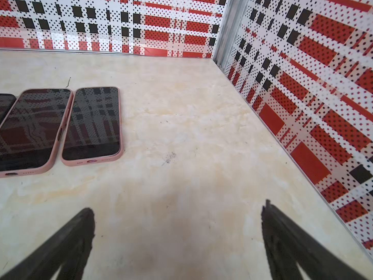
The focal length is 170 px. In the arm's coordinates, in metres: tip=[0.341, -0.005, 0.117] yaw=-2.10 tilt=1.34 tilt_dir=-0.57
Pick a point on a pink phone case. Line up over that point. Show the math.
Pink phone case: at (120, 132)
Going straight down, the gripper lands at: (160, 270)
Gap right in the image ≈ -0.069 m
Gap up in the image ≈ 0.144 m
Image right, in the arm's axes = (cos(yaw), sin(yaw)) = (cos(-2.10), sin(-2.10)) = (-0.505, -0.863)
Image up, in the arm's axes = (-sin(yaw), cos(yaw)) = (0.863, -0.505)
Move = gap right × image right + gap up × image up = -0.069 × (-0.505, -0.863) + 0.144 × (0.863, -0.505) = (0.159, -0.013) m
Goal = tip + move = (0.341, -0.005) + (0.159, -0.013) = (0.500, -0.018) m
Distance to move = √(0.159² + (-0.013)²) = 0.160 m
Lined up before moving (within 0.02 m)? 0.160 ≥ 0.02, so no
